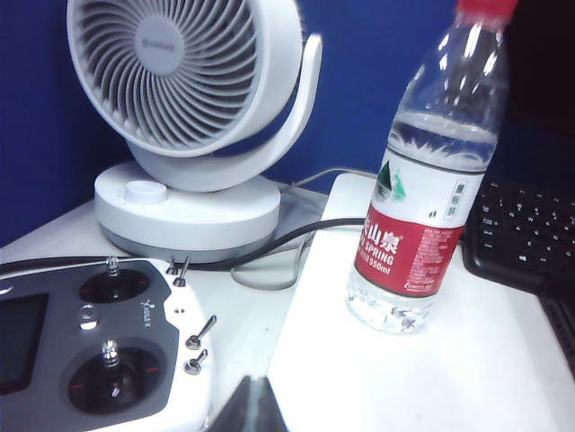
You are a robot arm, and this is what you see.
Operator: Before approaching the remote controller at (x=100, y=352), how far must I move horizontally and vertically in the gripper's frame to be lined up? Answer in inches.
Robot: left 4.1 inches; down 4.0 inches
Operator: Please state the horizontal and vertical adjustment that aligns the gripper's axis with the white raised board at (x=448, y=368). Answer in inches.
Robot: right 4.3 inches; down 5.6 inches
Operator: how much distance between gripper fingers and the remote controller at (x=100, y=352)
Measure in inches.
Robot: about 7.0 inches
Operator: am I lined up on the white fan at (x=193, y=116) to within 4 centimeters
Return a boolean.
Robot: false
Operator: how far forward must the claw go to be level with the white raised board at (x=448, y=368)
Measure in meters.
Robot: about 0.127 meters
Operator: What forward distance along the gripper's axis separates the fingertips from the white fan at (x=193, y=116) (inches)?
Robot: about 11.7 inches
